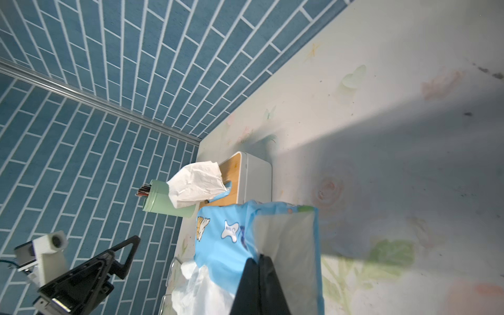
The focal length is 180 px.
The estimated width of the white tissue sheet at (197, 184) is 0.071 metres.
